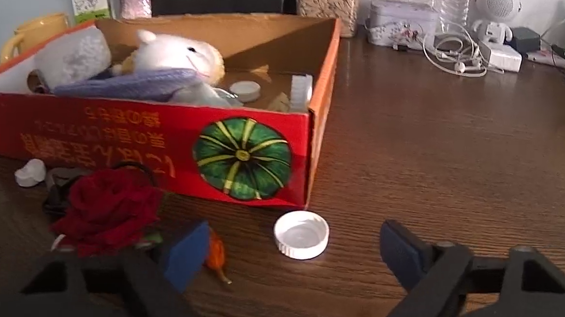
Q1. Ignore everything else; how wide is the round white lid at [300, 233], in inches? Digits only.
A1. 1.2

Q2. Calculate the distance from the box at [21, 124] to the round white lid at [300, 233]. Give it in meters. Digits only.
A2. 0.231

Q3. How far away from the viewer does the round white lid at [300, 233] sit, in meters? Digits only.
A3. 0.198

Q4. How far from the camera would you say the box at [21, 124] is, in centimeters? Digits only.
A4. 22.6

